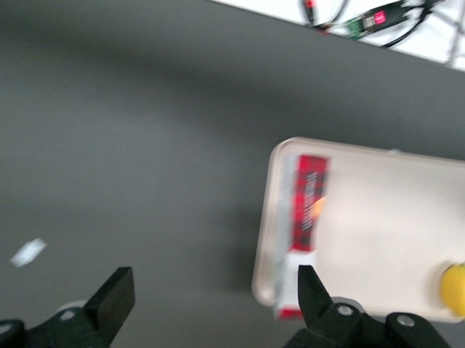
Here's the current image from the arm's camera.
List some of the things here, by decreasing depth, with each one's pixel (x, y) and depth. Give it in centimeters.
beige plastic tray: [389, 225], 46.5 cm
green circuit board: [355, 27], 45.0 cm
white paper scrap: [29, 251], 42.5 cm

